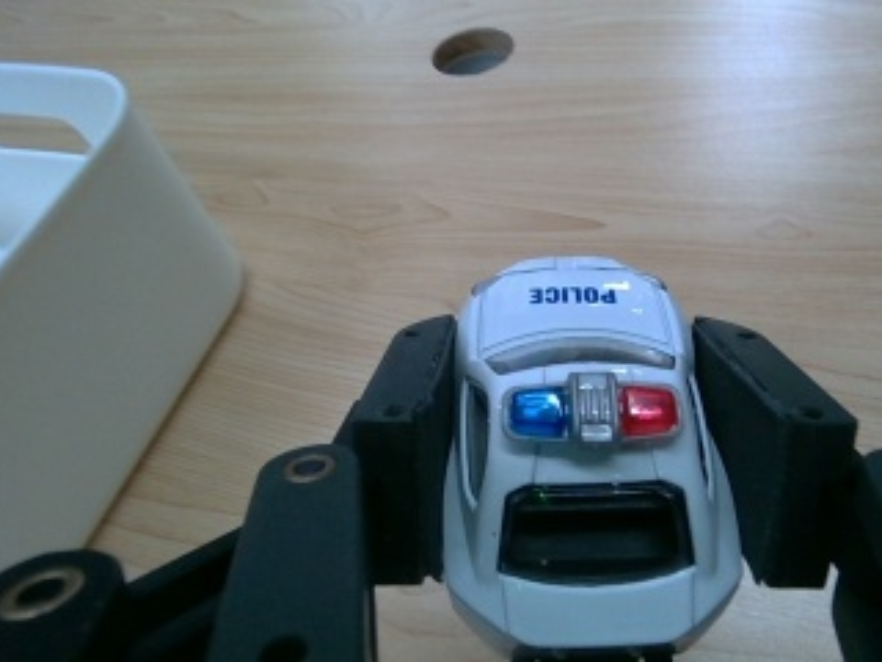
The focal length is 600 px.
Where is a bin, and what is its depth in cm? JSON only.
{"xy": [50, 277], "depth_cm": 17.2}
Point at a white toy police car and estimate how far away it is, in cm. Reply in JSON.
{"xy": [580, 456], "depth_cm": 8.0}
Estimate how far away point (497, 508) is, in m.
0.077
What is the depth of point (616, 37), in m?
0.339
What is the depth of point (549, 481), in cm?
7.8
